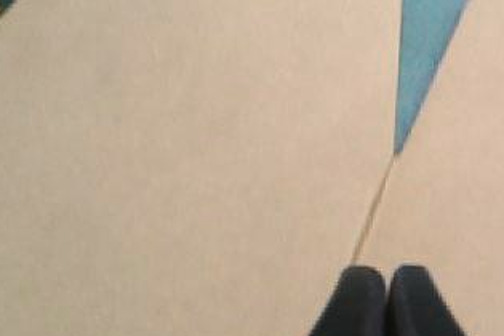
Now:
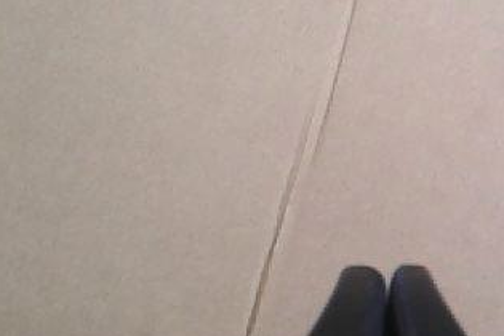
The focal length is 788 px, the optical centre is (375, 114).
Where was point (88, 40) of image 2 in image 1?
out of view
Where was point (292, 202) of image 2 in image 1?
out of view
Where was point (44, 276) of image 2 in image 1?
out of view
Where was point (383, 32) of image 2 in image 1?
out of view
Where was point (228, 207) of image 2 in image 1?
out of view
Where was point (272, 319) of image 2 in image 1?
out of view
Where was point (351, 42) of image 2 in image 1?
out of view
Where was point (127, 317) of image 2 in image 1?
out of view
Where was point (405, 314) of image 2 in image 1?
on the gripper
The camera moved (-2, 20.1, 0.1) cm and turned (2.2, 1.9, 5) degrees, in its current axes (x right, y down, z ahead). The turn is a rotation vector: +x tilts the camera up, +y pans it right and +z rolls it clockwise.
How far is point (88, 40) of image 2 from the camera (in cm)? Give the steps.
Same point in image 1: out of view, so can't triangulate
Estimated depth ≈ 26.8 cm
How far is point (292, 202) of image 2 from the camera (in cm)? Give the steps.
Same point in image 1: out of view, so can't triangulate
Estimated depth ≈ 25.7 cm
